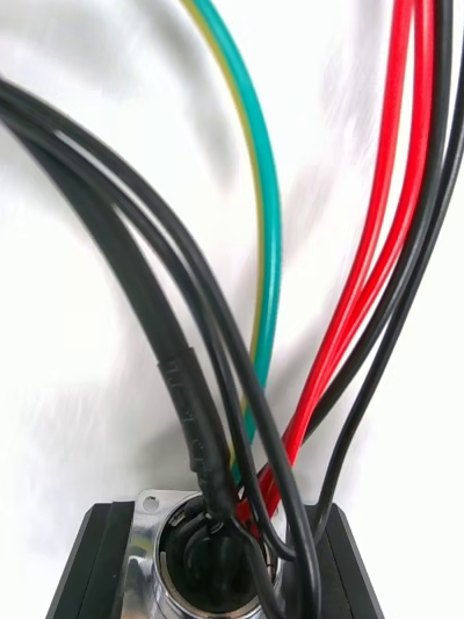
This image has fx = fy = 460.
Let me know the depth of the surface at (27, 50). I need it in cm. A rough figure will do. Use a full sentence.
From the viewpoint of this photo, the surface at (27, 50) is 7 cm away.
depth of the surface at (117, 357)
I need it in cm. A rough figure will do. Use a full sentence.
Relative to the camera, the surface at (117, 357) sits at a depth of 9 cm.
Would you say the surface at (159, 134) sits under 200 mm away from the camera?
Yes
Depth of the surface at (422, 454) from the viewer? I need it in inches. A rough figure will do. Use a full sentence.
Seen from the camera, the surface at (422, 454) lies at a depth of 4 in.
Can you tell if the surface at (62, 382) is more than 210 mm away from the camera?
No
